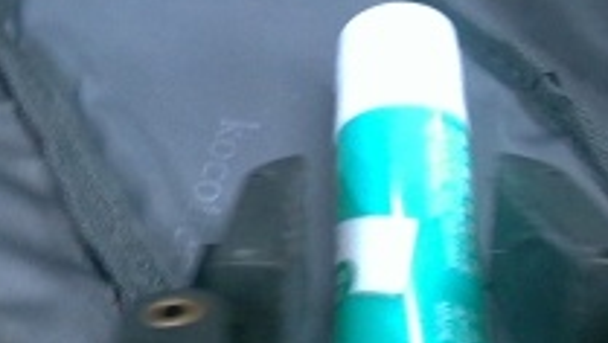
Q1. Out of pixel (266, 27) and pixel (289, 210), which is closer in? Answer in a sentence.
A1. It looks like pixel (289, 210) is nearer.

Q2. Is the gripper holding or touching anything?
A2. A green-and-white tube is between its jaws, but contact isn't clear

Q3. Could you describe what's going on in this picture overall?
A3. A green tube with a white cap is between the two dark jaws of a gripper. Behind it is grey-blue fabric with dark strap-like bands and some faint lettering. The picture is rather blurry.

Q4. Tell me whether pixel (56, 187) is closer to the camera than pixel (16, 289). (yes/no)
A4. no

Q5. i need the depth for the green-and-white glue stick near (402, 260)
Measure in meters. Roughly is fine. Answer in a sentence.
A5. It's 0.08 m away.

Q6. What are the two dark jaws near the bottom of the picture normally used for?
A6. Gripping and picking up objects

